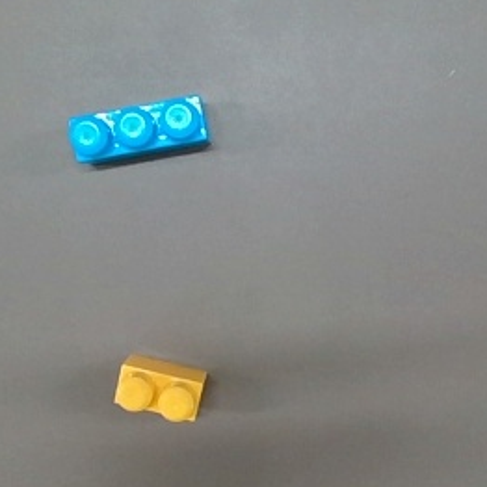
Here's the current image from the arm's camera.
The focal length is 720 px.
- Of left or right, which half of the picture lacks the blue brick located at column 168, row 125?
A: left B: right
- B
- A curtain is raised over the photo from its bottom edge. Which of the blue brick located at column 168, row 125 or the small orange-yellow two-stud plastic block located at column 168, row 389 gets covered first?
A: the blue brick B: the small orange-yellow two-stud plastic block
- B
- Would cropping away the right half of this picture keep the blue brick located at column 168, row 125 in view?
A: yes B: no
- A
